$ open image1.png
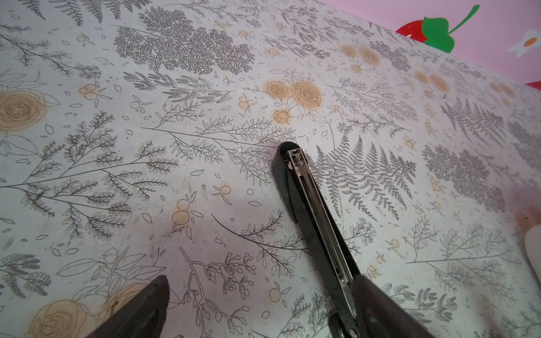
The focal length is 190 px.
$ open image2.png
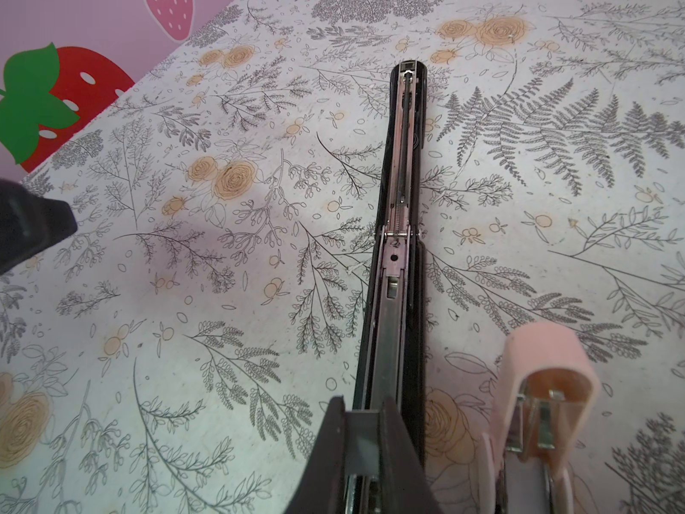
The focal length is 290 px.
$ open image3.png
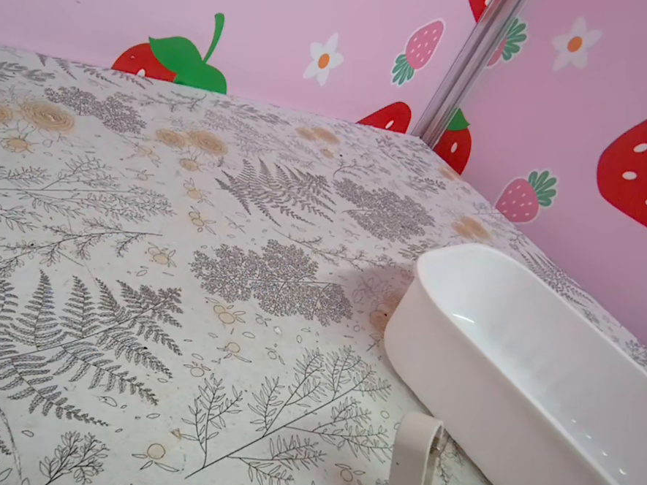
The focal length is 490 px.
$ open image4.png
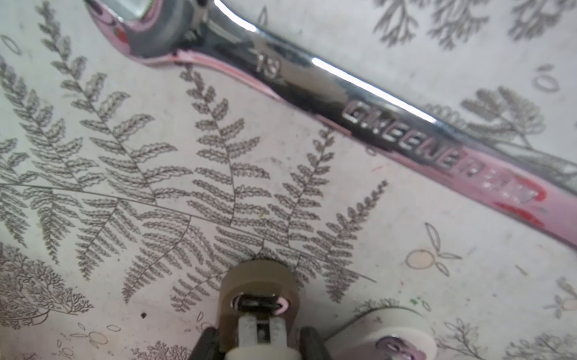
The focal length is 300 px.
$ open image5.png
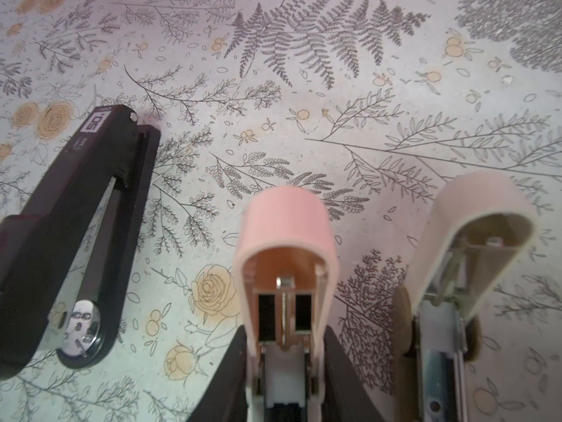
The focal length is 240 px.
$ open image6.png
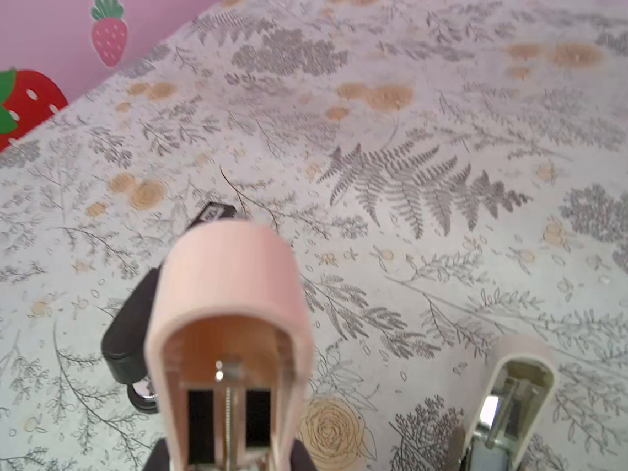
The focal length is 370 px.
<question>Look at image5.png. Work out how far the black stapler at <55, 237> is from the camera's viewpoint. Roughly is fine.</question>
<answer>The black stapler at <55, 237> sits 12 centimetres from the camera.</answer>
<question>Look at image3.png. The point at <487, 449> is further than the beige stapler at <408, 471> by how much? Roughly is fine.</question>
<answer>Relative to the camera, the point at <487, 449> is deeper than the beige stapler at <408, 471> by 9 centimetres.</answer>
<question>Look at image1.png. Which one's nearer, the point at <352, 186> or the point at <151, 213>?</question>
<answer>Of the point at <352, 186> and the point at <151, 213>, the lower depth value goes to the point at <151, 213>.</answer>
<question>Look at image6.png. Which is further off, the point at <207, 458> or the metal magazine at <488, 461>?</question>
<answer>Between the point at <207, 458> and the metal magazine at <488, 461>, the greater distance from the camera belongs to the metal magazine at <488, 461>.</answer>
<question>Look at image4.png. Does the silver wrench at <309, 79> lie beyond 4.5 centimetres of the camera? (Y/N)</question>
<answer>Y</answer>
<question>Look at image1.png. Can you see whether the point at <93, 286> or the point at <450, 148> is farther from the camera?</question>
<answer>Comparing the point at <93, 286> with the point at <450, 148>, the object at greater depth is the point at <450, 148>.</answer>
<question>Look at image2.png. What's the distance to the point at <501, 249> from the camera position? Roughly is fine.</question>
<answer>The camera is separated from the point at <501, 249> by 16 centimetres.</answer>
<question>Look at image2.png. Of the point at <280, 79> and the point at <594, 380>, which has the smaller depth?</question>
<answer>Comparing the point at <280, 79> and the point at <594, 380>, the smaller distance from the camera belongs to the point at <594, 380>.</answer>
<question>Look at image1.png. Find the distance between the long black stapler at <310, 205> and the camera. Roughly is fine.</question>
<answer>The camera sees the long black stapler at <310, 205> at a depth of 15 centimetres.</answer>
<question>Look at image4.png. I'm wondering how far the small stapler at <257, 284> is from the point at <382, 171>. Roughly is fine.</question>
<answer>Going straight from the point at <382, 171> to the small stapler at <257, 284> covers 5 centimetres.</answer>
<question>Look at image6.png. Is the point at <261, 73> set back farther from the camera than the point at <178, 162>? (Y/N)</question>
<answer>Y</answer>
